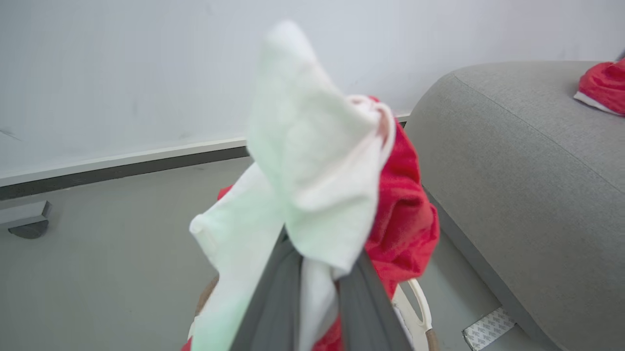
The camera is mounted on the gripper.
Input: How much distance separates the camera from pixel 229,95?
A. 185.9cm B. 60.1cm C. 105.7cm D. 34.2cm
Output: B
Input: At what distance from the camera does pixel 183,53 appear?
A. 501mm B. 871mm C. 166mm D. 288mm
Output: A
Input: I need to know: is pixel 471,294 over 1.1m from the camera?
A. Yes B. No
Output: B
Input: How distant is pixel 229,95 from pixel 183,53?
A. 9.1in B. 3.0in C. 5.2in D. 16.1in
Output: C
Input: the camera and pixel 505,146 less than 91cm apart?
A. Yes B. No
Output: A
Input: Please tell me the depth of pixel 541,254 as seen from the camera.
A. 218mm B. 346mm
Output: B
